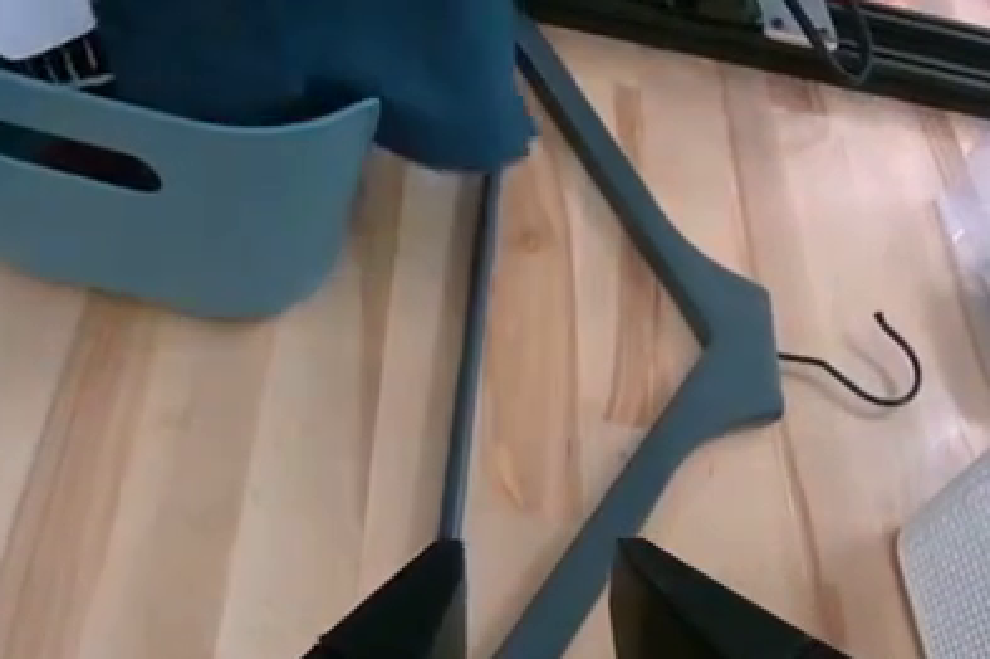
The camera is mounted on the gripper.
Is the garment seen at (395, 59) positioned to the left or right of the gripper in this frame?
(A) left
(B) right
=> (A)
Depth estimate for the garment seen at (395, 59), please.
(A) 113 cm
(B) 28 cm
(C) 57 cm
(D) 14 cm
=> (B)
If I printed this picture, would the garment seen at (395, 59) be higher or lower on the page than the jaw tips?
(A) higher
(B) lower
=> (A)
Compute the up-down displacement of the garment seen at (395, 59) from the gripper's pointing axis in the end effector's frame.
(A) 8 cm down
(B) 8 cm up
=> (B)
